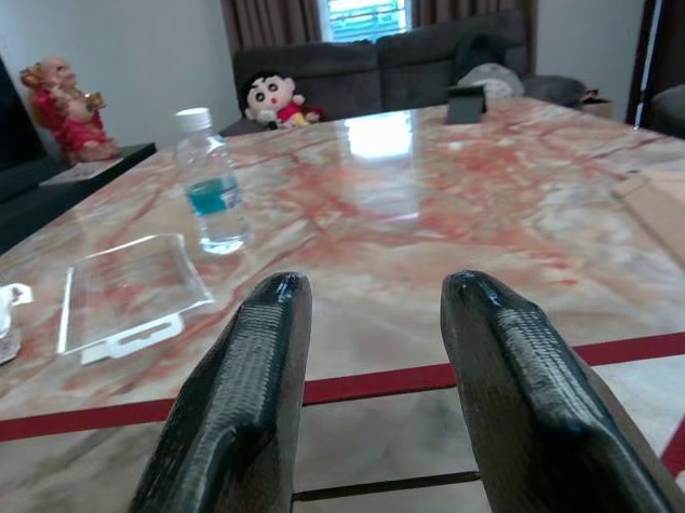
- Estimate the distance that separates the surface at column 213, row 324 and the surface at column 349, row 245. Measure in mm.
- about 151 mm
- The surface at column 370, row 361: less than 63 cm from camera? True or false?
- true
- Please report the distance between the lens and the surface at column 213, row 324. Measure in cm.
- about 33.2 cm
